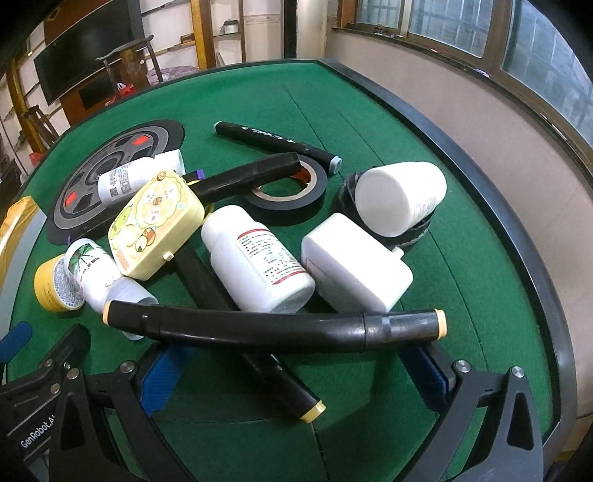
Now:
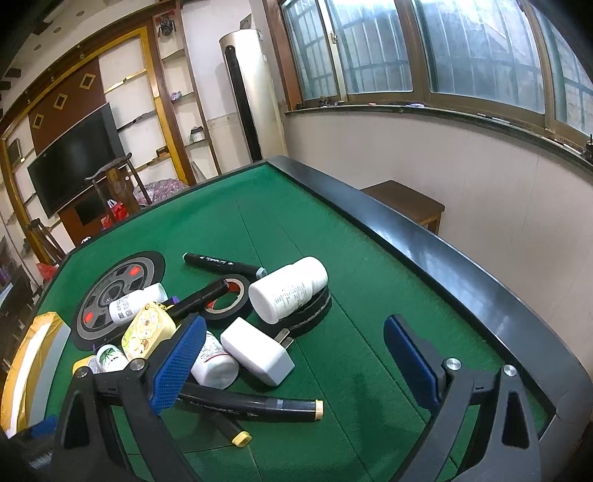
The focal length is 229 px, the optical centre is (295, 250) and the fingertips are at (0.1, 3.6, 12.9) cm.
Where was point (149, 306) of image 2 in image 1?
[166, 175]
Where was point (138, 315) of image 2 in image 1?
[142, 190]
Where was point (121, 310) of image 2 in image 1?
[114, 184]
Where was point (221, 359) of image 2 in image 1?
[302, 280]
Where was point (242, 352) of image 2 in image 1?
[344, 267]
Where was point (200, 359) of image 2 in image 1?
[265, 278]
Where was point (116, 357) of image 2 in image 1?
[97, 259]
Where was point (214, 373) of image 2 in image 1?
[286, 302]
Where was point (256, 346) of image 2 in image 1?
[369, 262]
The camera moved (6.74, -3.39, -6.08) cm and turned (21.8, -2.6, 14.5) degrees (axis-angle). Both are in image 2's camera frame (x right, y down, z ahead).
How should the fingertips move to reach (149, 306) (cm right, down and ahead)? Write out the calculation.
Match in image 1: (166, 175)
Lens distortion: too large to triangulate
Depth by eye ≈ 18.6 cm
Right of the camera ≈ -14.3 cm
Down from the camera ≈ 5.5 cm
Offset = (right, down, depth) - fingertips = (-14.3, 5.5, 18.6) - (0.1, 3.6, 12.9) = (-14.4, 1.9, 5.7) cm
Is that point where the fingertips would close? no
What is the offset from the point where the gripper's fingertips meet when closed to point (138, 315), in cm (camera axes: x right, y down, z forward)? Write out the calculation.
Match in image 1: (142, 190)
Lens distortion: too large to triangulate
Depth by eye ≈ 18.4 cm
Right of the camera ≈ -16.0 cm
Down from the camera ≈ 6.7 cm
Offset = (right, down, depth) - fingertips = (-16.0, 6.7, 18.4) - (0.1, 3.6, 12.9) = (-16.1, 3.1, 5.5) cm
Is that point where the fingertips would close? no
